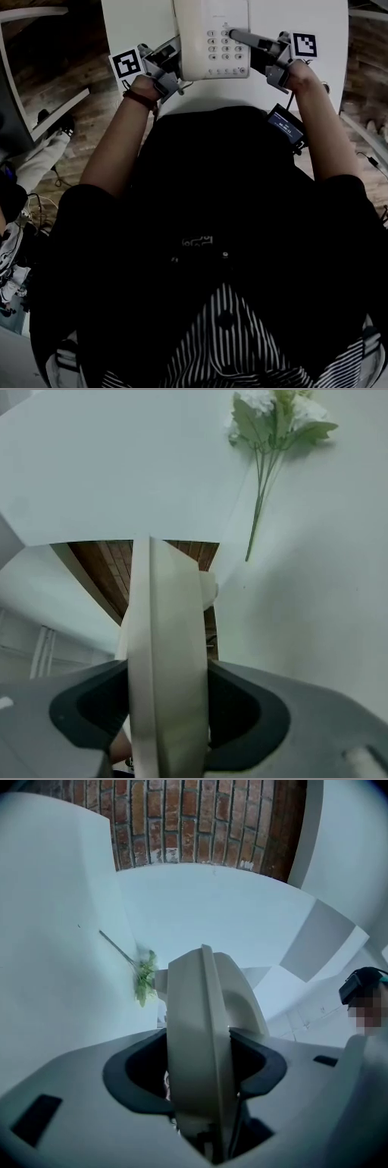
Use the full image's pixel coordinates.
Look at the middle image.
Can you tell how far the point at (x=278, y=600) is from the camera? Answer in a sentence.
The point at (x=278, y=600) sits about 21.9 cm away.
The point at (x=205, y=548) — depth? Tell me briefly.
70.1 cm from the camera.
From the camera's point of view, is the telephone at (x=165, y=664) or the point at (x=280, y=537) farther away? Tell me briefly.
Farther: the point at (x=280, y=537)
Under 47 cm from the camera, the point at (x=153, y=490)? Write 1 for yes and 0 for no.
1
